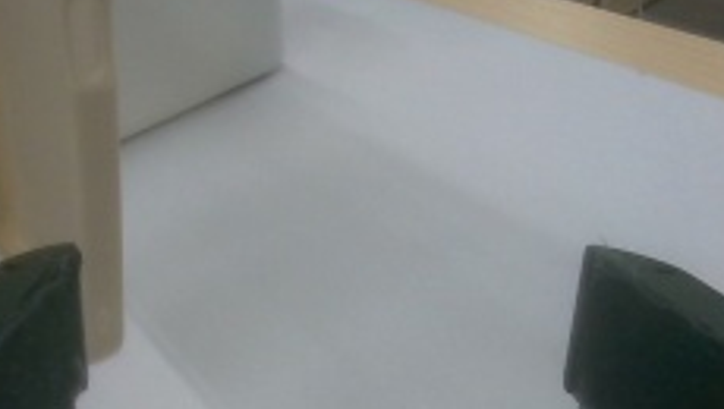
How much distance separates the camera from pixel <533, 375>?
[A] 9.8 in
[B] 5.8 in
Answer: A
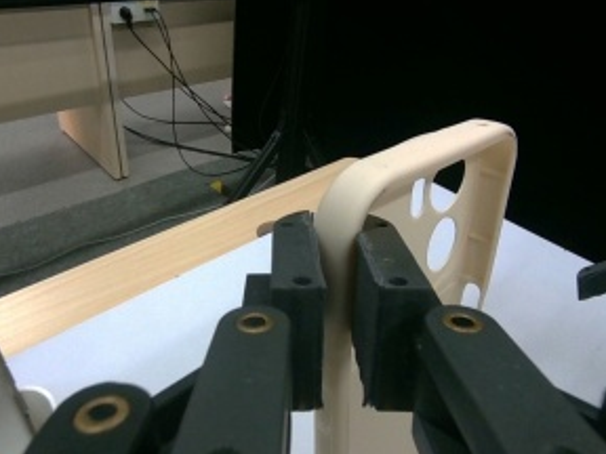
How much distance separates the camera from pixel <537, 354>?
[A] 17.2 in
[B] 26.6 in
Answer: A
